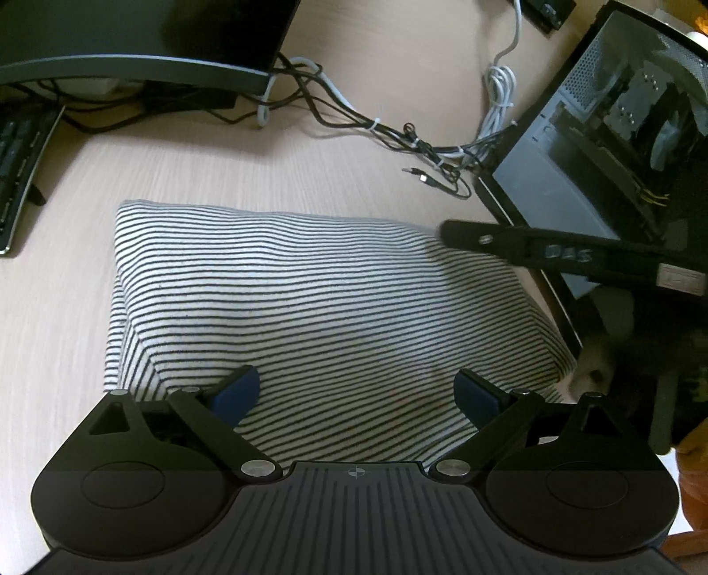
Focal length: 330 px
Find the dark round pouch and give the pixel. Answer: Not found.
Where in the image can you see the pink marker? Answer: Not in frame.
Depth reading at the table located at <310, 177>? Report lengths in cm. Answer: 30.7 cm.
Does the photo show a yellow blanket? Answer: No.
